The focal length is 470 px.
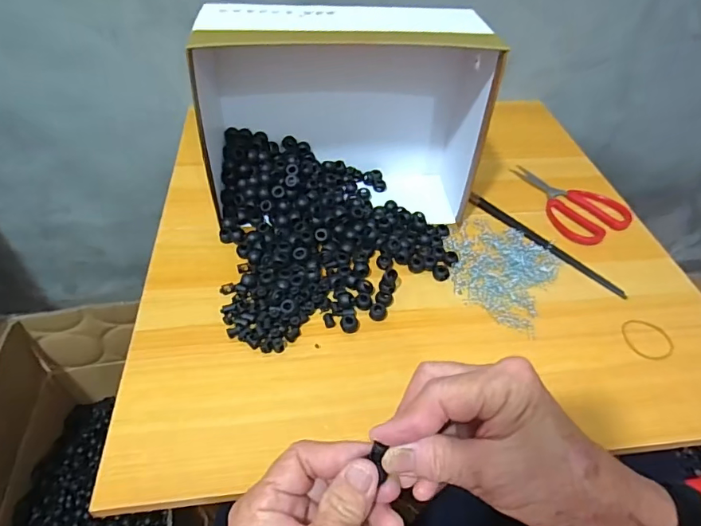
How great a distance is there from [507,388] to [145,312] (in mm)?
358

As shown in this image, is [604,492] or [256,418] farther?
[256,418]

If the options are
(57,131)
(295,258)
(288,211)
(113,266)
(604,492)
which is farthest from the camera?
(113,266)

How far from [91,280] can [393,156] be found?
0.759 meters

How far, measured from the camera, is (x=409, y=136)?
60.3 cm

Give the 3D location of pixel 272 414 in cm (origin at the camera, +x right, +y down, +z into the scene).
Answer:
(-6.6, 12.8, 40.0)

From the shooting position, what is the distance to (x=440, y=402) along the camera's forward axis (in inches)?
10.13

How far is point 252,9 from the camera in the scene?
45.6 centimetres

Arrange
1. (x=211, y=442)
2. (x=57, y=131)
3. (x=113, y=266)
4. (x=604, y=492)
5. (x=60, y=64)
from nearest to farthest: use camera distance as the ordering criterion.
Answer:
1. (x=604, y=492)
2. (x=211, y=442)
3. (x=60, y=64)
4. (x=57, y=131)
5. (x=113, y=266)

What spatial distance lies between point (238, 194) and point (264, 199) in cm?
3.4

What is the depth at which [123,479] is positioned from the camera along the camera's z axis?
14.29 inches

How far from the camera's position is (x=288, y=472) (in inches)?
10.72

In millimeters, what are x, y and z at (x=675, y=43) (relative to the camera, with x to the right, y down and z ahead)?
(531, -359, 748)

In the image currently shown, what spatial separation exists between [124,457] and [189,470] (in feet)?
0.169

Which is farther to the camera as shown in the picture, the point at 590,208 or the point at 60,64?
the point at 60,64

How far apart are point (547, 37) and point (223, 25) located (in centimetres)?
57.1

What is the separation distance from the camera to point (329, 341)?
0.449 m

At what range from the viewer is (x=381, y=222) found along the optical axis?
0.542 m

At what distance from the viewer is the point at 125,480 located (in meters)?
0.363

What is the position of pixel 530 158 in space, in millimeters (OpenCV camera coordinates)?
(279, -162, 713)

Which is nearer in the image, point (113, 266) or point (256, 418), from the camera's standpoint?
point (256, 418)

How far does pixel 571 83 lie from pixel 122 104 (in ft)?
2.513

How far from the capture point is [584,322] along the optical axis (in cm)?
47.8
